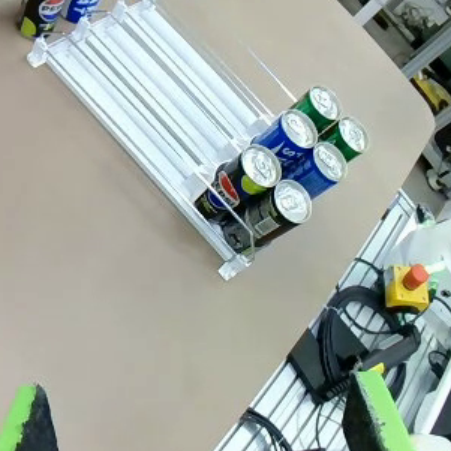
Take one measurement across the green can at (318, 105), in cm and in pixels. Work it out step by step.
True span ≈ 4.9 cm
Edge pixels: (307, 93), (334, 122)
Span in the image = √((334 − 307)² + (122 − 93)²) = 40 px
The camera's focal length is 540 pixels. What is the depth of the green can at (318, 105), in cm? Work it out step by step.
Distance = focal length × true span ÷ span in the image = 540 × 4.9 ÷ 40 = 66.2 cm
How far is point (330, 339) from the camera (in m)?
0.868
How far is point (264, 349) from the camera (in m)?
0.649
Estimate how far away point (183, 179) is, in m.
0.681
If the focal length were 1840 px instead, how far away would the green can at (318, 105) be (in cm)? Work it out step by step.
Distance = focal length × true span ÷ span in the image = 1840 × 4.9 ÷ 40 = 225.4 cm
